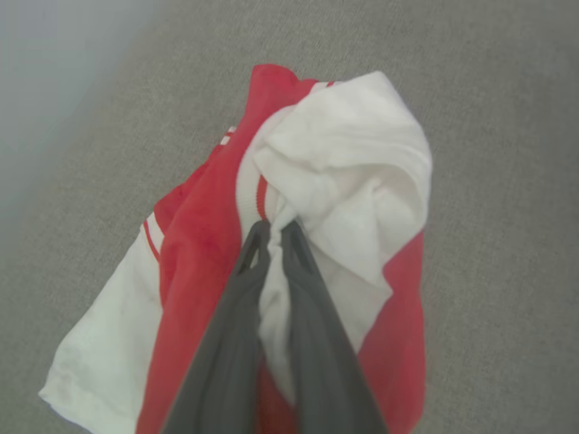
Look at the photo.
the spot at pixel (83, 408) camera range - 18.1 cm
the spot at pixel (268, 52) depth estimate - 25.0 cm
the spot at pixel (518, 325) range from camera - 18.5 cm
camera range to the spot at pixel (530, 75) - 23.4 cm
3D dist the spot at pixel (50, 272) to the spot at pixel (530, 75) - 41.3 cm
